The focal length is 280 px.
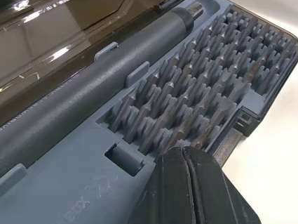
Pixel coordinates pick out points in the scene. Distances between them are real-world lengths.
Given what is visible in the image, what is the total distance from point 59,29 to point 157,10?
0.061 meters

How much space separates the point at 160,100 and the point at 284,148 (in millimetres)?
67

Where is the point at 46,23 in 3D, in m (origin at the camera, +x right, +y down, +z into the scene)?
(-0.058, -0.050, 0.162)

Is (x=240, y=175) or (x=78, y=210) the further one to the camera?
(x=240, y=175)

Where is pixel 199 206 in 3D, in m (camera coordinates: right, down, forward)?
(0.012, 0.021, 0.061)

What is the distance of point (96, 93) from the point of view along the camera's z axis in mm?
120

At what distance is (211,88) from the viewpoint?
13.4 cm

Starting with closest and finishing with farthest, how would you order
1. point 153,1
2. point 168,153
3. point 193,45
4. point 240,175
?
point 168,153 < point 240,175 < point 193,45 < point 153,1

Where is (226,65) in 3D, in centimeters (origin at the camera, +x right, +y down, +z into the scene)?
(4.2, -2.5, 14.9)

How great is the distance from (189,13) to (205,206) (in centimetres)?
12.6

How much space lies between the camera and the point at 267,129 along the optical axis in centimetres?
14.1

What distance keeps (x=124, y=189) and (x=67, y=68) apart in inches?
2.91

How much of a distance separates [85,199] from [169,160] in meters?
0.034

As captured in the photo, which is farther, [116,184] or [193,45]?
[193,45]

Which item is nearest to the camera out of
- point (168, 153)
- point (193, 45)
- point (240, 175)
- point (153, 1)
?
point (168, 153)

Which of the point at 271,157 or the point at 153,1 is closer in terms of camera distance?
the point at 271,157

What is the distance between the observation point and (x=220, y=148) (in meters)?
0.120

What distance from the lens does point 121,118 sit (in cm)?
11.8

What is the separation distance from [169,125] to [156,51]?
42 millimetres

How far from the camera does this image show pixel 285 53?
15.0cm

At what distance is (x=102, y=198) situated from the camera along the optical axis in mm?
95

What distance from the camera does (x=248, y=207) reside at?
6.4 cm

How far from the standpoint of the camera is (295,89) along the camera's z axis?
16.3 cm
